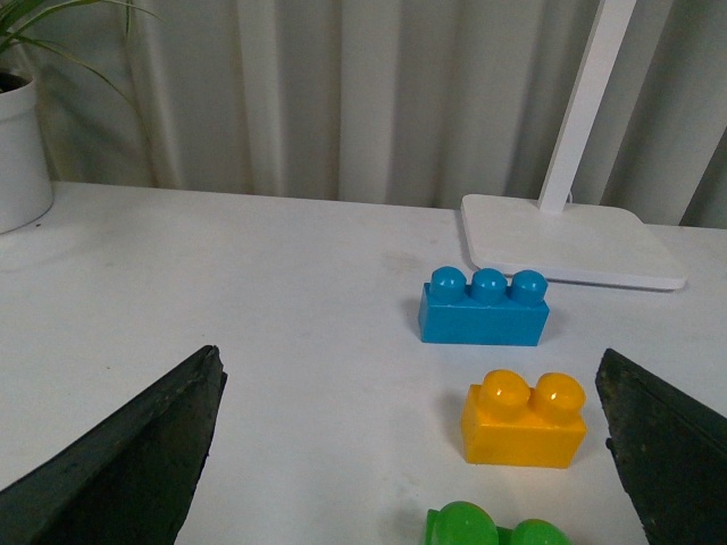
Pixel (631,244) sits 493mm from the camera.
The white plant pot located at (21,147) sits 450mm from the camera.
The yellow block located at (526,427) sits 255mm from the camera.
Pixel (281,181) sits 617mm from the camera.
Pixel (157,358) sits 339mm from the camera.
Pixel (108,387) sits 313mm from the camera.
